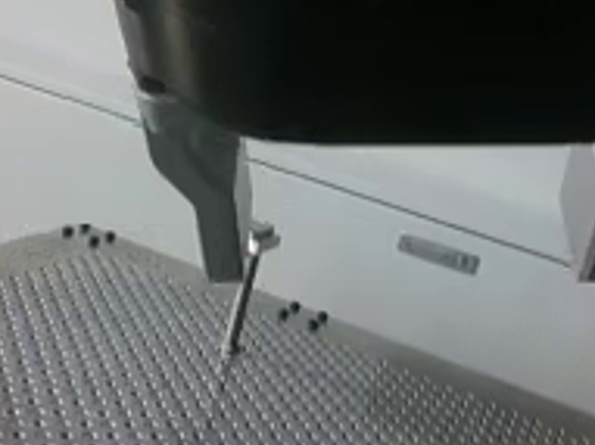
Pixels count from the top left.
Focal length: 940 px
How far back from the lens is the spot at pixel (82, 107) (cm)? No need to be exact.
152 centimetres
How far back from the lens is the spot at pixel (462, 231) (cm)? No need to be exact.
130 centimetres
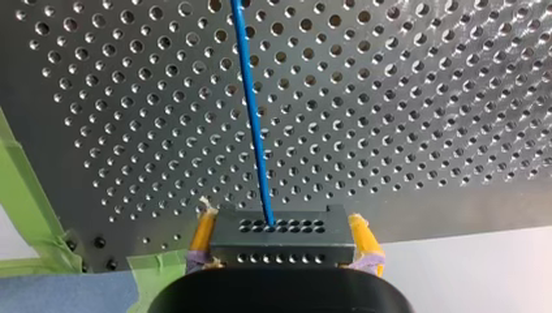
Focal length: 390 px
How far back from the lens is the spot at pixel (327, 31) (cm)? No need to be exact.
28 centimetres
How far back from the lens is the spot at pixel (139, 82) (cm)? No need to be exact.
29 centimetres
